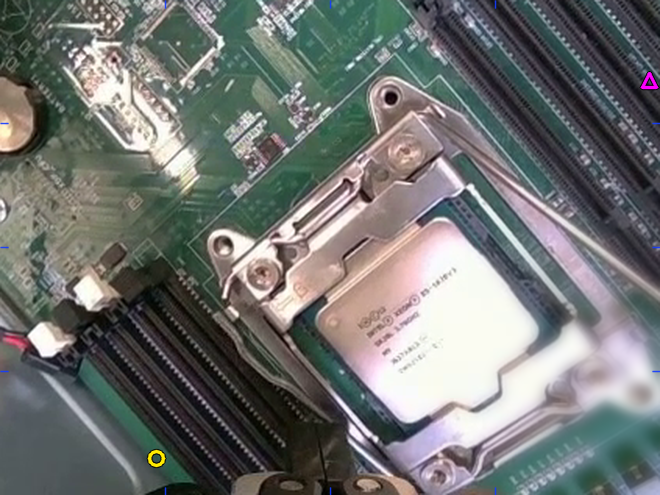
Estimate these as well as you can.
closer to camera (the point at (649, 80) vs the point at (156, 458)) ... point at (649, 80)
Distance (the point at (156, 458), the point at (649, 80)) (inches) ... 6.3
